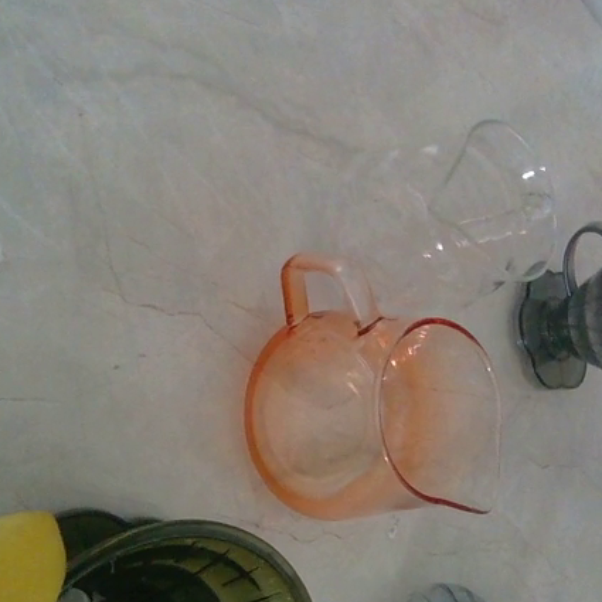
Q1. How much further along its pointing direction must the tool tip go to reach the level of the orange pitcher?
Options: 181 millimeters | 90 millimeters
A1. 181 millimeters

